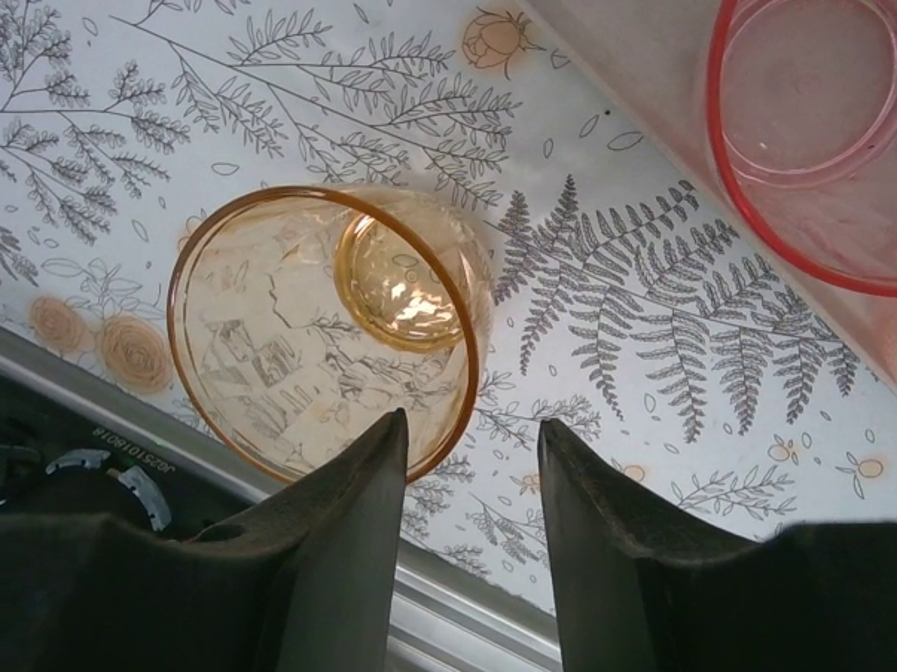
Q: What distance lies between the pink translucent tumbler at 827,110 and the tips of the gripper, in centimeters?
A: ~14.9 centimeters
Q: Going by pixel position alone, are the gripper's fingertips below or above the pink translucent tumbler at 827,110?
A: below
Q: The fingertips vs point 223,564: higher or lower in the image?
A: higher
